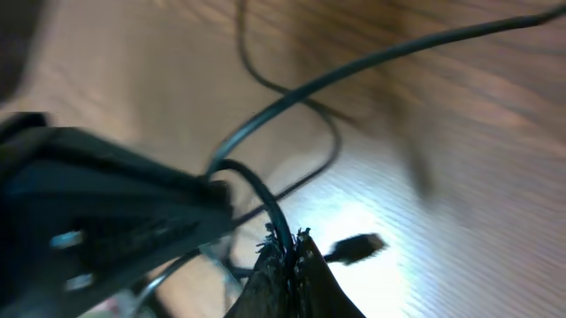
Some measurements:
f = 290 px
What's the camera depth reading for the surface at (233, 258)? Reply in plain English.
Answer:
The depth is 330 millimeters.
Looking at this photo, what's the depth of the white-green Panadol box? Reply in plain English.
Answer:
There isn't a white-green Panadol box in this view.
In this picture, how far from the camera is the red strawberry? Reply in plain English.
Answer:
I can't see the red strawberry here.
